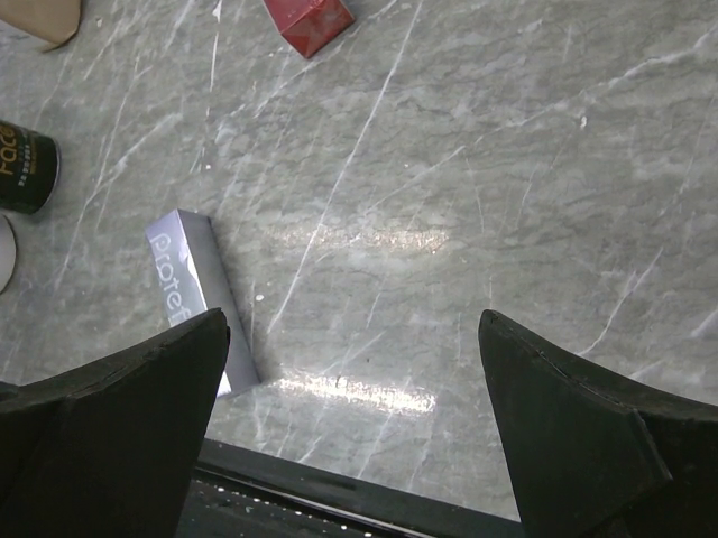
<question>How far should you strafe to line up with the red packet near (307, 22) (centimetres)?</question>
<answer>4.6 cm left</answer>
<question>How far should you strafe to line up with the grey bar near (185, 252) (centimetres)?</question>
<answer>15.3 cm left</answer>
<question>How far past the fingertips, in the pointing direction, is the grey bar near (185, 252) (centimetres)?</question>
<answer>17.0 cm</answer>
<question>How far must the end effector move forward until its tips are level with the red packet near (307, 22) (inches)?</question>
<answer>11.8 in</answer>
